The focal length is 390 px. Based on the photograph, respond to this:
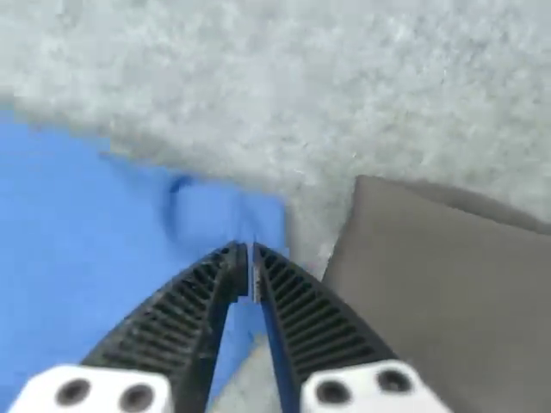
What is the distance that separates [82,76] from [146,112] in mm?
25

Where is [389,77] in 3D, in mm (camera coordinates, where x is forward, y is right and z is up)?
(144, 44, 45)

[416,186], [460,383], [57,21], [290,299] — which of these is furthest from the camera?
[460,383]

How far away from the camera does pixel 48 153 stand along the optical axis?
0.479ft

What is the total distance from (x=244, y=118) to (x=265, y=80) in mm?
16

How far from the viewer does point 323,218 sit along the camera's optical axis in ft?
0.528

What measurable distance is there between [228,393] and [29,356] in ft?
0.304

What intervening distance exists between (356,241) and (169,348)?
9.2 cm

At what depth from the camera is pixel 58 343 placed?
17.5 cm

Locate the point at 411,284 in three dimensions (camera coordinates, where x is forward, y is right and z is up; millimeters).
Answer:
(162, 58, -34)

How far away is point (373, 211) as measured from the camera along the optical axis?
0.150m

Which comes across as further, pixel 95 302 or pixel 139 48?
pixel 95 302

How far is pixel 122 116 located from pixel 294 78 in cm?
6.5

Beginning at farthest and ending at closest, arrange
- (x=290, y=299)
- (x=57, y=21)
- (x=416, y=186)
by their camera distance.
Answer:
1. (x=416, y=186)
2. (x=57, y=21)
3. (x=290, y=299)

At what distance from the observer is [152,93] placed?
14.3 cm

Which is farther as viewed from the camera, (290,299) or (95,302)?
(95,302)

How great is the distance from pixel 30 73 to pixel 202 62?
0.061 metres

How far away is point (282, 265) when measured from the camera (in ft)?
0.402

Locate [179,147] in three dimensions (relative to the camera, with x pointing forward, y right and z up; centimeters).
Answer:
(14.9, -3.5, 2.1)

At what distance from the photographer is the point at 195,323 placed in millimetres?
93

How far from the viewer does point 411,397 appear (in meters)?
0.072

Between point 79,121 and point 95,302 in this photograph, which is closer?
point 79,121

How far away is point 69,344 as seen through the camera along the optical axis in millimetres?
175
